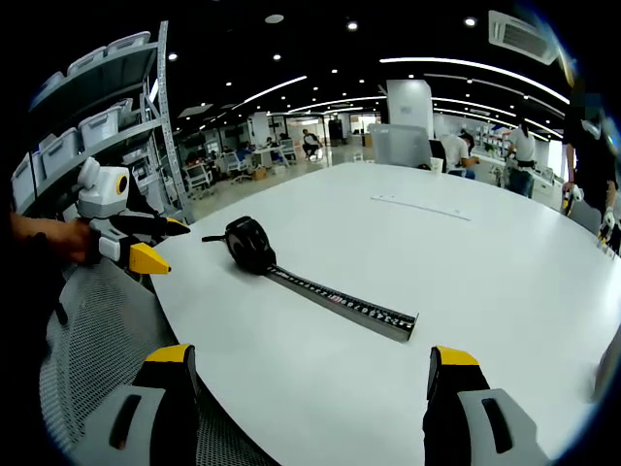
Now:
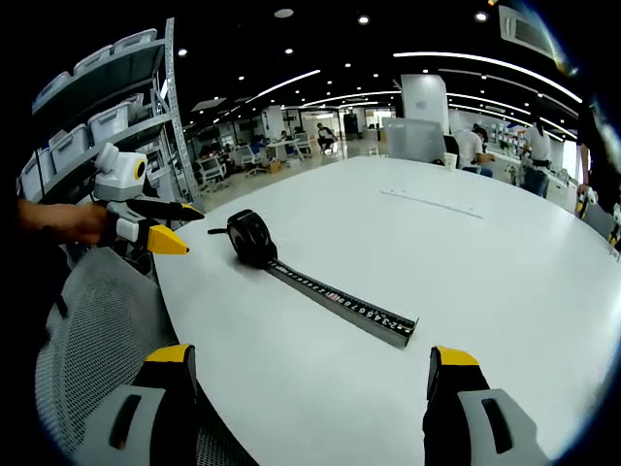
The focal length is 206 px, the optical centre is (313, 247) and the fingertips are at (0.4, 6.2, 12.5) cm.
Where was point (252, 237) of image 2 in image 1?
[252, 243]
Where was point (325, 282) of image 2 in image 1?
[327, 286]
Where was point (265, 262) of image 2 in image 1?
[264, 268]
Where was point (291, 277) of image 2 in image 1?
[292, 281]
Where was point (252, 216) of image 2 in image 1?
[252, 223]
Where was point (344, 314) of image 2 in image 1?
[347, 314]
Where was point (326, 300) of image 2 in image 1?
[328, 302]
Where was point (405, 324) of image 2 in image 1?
[407, 320]
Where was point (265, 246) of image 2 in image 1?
[264, 252]
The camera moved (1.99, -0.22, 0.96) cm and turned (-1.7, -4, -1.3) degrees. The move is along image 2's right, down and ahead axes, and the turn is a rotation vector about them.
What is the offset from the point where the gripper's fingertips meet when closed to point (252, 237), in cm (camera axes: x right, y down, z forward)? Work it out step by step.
In image 1: (252, 243)
Lens distortion: small
Corrected for the turn = (252, 243) rotated by (1.7, 4, 1.3) degrees = (267, 236)
Parallax in x = 267 - 252 = 15 px
Pixels from centre = 267 - 313 = -46 px
Depth = (focal length · move right - pixels from centre · move ahead) / parallax = (206 · 1.99 - (-46) · 0.96) / 15 = (409.94 - (-44.16)) / 15 = 454.1 / 15 = 30.3 cm
Right of the camera ≈ -9.2 cm
Down from the camera ≈ -1.5 cm
Offset = (right, down, depth) - fingertips = (-9.2, -1.5, 30.3) - (0.4, 6.2, 12.5) = (-9.6, -7.7, 17.8) cm
Between the fingers? no
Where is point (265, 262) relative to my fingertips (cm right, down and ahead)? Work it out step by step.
In image 1: (264, 268)
Lens distortion: small
Corrected for the turn = (264, 268) rotated by (1.7, 4, 1.3) degrees = (279, 261)
Parallax in x = 279 - 265 = 14 px
Pixels from centre = 279 - 313 = -34 px
Depth = (focal length · move right - pixels from centre · move ahead) / parallax = (206 · 1.99 - (-34) · 0.96) / 14 = (409.94 - (-32.64)) / 14 = 442.58 / 14 = 31.6 cm
Right of the camera ≈ -7.5 cm
Down from the camera ≈ 2.4 cm
Offset = (right, down, depth) - fingertips = (-7.5, 2.4, 31.6) - (0.4, 6.2, 12.5) = (-7.9, -3.8, 19.1) cm
Between the fingers? no
